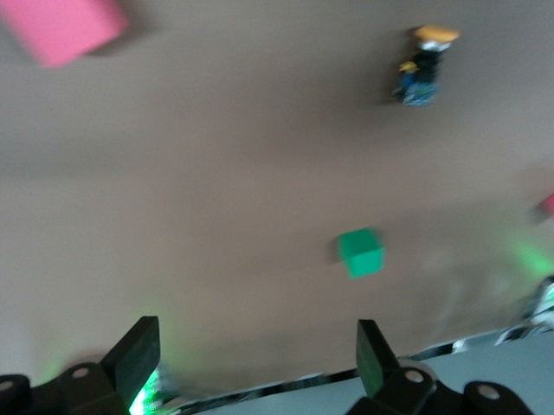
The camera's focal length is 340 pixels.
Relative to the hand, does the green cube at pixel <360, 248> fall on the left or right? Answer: Right.
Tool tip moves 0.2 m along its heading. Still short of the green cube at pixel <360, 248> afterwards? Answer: Yes.
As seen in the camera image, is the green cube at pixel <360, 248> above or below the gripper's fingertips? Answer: Above.
